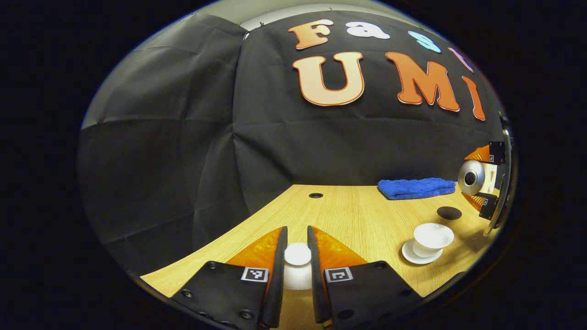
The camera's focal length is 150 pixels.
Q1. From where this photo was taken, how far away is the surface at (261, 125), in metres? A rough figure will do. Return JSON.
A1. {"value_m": 0.66}

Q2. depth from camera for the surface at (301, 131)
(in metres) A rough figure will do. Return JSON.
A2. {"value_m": 0.63}

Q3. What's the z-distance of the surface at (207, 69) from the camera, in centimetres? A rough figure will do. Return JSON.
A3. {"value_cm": 41}

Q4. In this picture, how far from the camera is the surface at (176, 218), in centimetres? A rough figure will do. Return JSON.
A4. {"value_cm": 37}

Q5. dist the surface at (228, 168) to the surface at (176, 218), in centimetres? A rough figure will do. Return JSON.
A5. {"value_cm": 36}

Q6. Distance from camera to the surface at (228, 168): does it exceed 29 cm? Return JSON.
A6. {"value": true}

